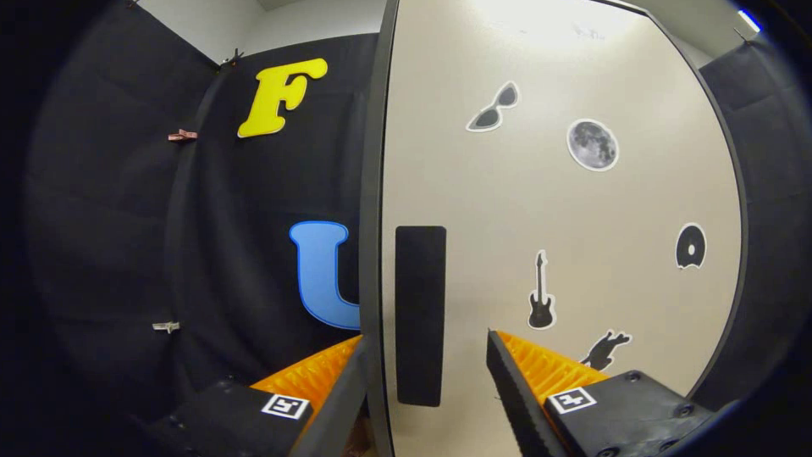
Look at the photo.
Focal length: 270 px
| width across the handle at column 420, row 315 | 33 mm |
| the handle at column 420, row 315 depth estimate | 169 mm |
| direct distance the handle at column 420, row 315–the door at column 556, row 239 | 109 mm |
